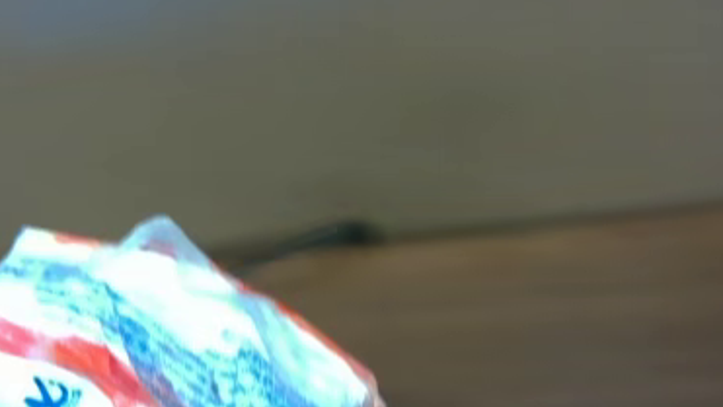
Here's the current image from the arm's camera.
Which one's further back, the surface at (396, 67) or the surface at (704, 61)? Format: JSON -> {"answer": "surface at (704, 61)"}
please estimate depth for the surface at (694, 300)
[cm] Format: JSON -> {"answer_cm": 32.1}
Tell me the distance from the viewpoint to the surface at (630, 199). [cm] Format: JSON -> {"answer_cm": 32.2}
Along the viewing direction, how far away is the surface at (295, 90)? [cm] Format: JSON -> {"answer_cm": 21.3}
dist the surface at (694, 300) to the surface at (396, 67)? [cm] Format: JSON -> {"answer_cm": 20.1}
